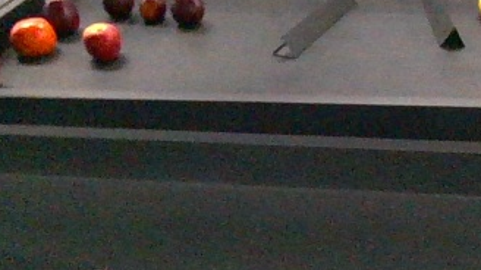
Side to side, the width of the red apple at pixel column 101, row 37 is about 0.069 m.
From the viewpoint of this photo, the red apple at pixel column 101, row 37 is 1.116 m away.
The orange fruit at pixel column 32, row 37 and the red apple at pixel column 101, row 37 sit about 0.150 m from each other.
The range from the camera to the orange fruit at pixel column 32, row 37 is 1.145 m.
